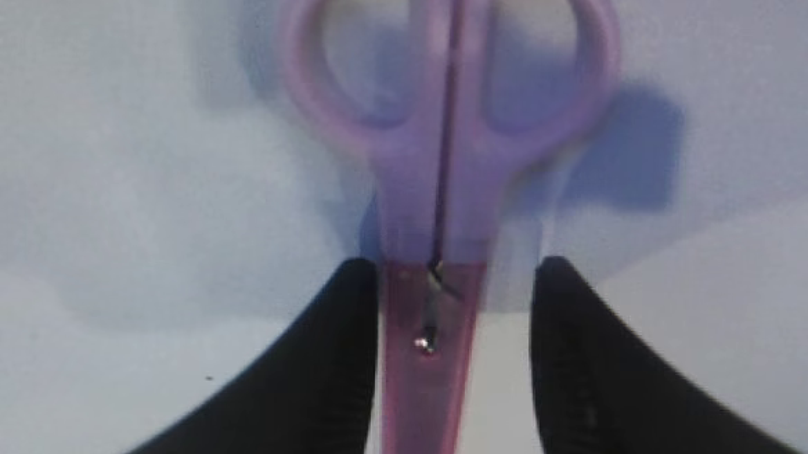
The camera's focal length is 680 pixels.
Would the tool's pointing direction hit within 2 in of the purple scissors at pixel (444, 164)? Yes
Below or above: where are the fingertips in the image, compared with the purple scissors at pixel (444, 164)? Below
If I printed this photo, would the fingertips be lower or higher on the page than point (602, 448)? Higher
